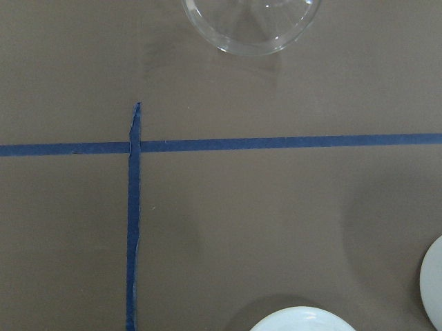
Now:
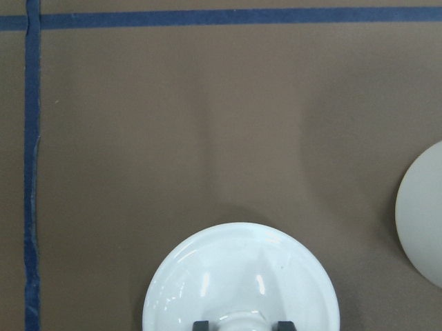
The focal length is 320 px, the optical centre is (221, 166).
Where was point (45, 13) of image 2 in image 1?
[144, 140]
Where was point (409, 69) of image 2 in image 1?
[415, 178]
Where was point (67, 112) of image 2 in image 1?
[161, 216]
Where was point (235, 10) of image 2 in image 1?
[286, 138]
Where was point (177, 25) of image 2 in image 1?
[244, 149]
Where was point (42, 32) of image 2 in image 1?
[142, 154]
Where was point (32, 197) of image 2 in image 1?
[132, 287]
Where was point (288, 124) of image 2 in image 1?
[332, 222]
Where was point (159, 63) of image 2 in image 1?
[232, 177]
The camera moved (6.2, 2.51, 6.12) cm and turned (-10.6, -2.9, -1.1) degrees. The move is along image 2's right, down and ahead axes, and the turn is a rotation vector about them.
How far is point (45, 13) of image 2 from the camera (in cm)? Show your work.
Same point in image 1: (144, 140)
Lens distortion: small
Without the rotation = (144, 140) rotated by (10.6, 2.9, 1.1) degrees = (160, 78)
Disparity in x = 160 - 45 = 115 px
Pixels from centre = 160 - 221 = -61 px
Depth = (focal length · move right - pixels from centre · move ahead) / disparity = (320 · 6.2 - (-61) · 6.12) / 115 = (1984 - (-373.32)) / 115 = 2357.32 / 115 = 20.5 cm
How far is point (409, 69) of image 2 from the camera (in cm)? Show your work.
Same point in image 1: (415, 178)
Lens distortion: small
Without the rotation = (415, 178) rotated by (10.6, 2.9, 1.1) degrees = (440, 122)
Disparity in y = 122 - 69 = 53 px
Pixels from centre = 122 - 166 = -44 px
Depth = (focal length · move down - pixels from centre · move ahead) / disparity = (320 · 2.51 - (-44) · 6.12) / 53 = (803.2 - (-269.28)) / 53 = 1072.48 / 53 = 20.2 cm
